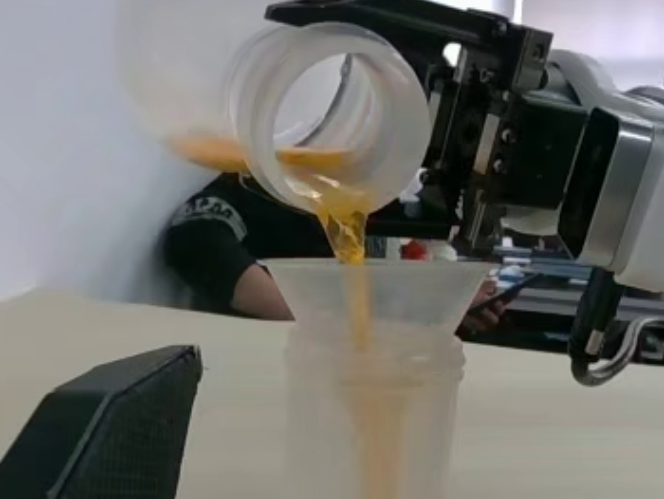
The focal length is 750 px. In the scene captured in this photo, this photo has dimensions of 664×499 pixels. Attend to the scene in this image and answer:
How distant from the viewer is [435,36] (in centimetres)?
23.9

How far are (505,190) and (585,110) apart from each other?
0.117 feet

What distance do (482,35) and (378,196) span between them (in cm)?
6.2

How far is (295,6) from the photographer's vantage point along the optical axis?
9.05 inches

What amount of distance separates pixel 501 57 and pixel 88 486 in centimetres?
20.5

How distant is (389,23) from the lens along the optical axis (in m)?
0.23

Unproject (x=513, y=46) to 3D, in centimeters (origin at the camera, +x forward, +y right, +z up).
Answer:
(23.6, 5.7, 6.3)

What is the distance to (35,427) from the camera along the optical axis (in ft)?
0.24

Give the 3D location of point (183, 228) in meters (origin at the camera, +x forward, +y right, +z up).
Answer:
(1.087, -0.210, 0.028)

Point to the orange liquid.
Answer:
(348, 241)

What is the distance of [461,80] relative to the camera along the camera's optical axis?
0.805ft

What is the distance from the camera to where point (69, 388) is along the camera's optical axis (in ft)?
0.26

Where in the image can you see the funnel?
(365, 295)

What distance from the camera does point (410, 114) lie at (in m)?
0.23

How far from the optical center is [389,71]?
0.737 feet

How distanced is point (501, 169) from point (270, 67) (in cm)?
8.0
